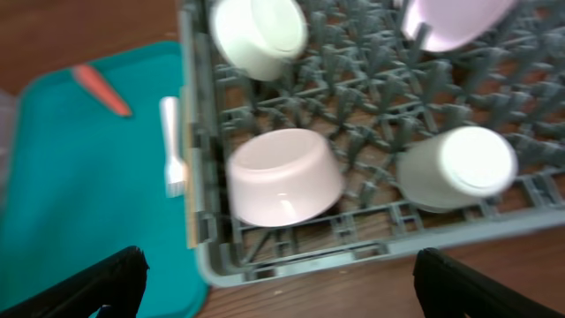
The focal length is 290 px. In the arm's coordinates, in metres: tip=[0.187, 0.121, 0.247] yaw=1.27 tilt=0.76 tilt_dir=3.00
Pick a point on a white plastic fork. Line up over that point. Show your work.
White plastic fork: at (175, 166)
Spot straight below the gripper: (308, 256)
Gap right in the image ≈ -0.187 m
Gap up in the image ≈ 0.116 m
Image right, in the arm's axes = (cos(yaw), sin(yaw)) = (cos(1.27), sin(1.27)) = (0.296, 0.955)
Image up, in the arm's axes = (-sin(yaw), cos(yaw)) = (-0.955, 0.296)
Move = gap right * image right + gap up * image up = -0.187 * (0.296, 0.955) + 0.116 * (-0.955, 0.296) = (-0.166, -0.144) m
Target = tip + move = (0.187, 0.121) + (-0.166, -0.144) = (0.021, -0.023) m
Distance to move = sqrt((-0.166)^2 + (-0.144)^2) = 0.220 m
Already lined up (within 0.02 m)? 0.220 >= 0.02, so no
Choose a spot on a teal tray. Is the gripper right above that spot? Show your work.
Teal tray: at (91, 208)
Spot straight below the gripper: (308, 256)
Gap right in the image ≈ -0.315 m
Gap up in the image ≈ 0.063 m
Image right, in the arm's axes = (cos(yaw), sin(yaw)) = (cos(1.27), sin(1.27)) = (0.296, 0.955)
Image up, in the arm's axes = (-sin(yaw), cos(yaw)) = (-0.955, 0.296)
Move = gap right * image right + gap up * image up = -0.315 * (0.296, 0.955) + 0.063 * (-0.955, 0.296) = (-0.153, -0.282) m
Target = tip + move = (0.187, 0.121) + (-0.153, -0.282) = (0.034, -0.161) m
Distance to move = sqrt((-0.153)^2 + (-0.282)^2) = 0.321 m
Lined up (within 0.02 m)? 0.321 >= 0.02, so no
